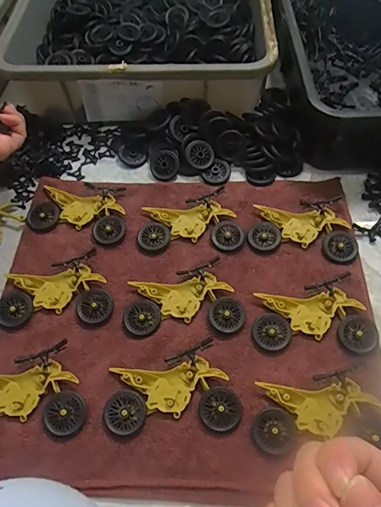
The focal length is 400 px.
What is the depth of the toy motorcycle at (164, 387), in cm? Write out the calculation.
Opposite edges: (104, 406), (242, 406)
True size ≈ 12.5 cm
Apparent size = 242 - 104 = 138 px
Distance from the camera = focal length × true size / apparent size = 400 × 12.5 / 138 = 36.2 cm
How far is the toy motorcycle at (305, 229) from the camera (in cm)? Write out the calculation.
Opposite edges: (253, 204), (358, 250)
True size ≈ 13.1 cm
Apparent size = √((358 - 253)² + (250 - 204)²) = 115 px
Distance from the camera = focal length × true size / apparent size = 400 × 13.1 / 115 = 45.6 cm
